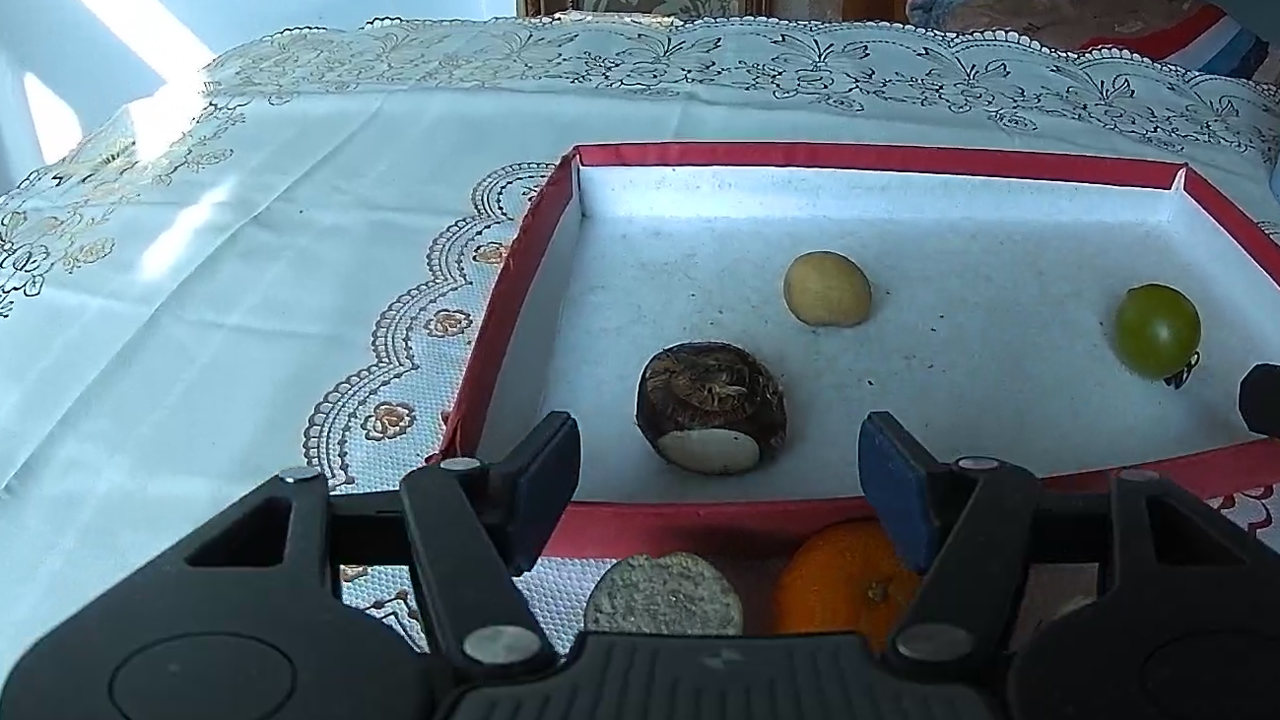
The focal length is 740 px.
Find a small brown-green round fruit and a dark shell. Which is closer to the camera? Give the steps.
Small brown-green round fruit: at (824, 286), depth ≈ 25.4 cm
Dark shell: at (692, 384), depth ≈ 20.2 cm
Compare the depths: 20.2 < 25.4
Closer to the camera: dark shell
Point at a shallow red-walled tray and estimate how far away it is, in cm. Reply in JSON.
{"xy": [999, 264], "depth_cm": 30.3}
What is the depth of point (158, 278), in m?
0.272
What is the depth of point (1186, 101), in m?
0.548
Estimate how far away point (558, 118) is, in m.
0.431
